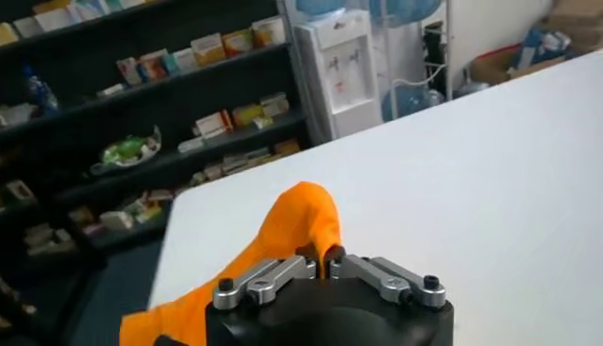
In this image, the depth of point (405, 67) is roughly 198 cm.
The camera sees point (99, 247) at a depth of 180 cm.
From the look of it, point (331, 286) is 17 cm from the camera.
The segment joining point (405, 67) and point (99, 247) has a length of 216 cm.
The depth of point (511, 133) is 49 cm.
